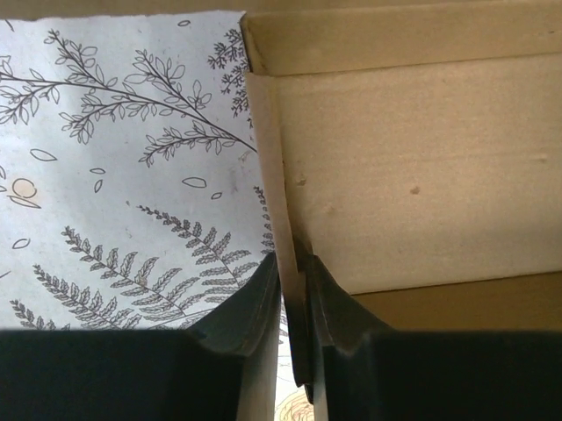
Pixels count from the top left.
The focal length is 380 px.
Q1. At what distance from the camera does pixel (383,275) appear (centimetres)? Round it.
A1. roughly 15 centimetres

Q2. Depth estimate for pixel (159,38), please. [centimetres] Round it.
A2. roughly 13 centimetres

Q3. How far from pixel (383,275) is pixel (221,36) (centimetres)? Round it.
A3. roughly 11 centimetres

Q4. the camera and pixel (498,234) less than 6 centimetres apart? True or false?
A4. false

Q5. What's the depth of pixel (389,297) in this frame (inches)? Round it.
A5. roughly 6 inches

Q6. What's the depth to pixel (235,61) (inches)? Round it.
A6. roughly 5 inches

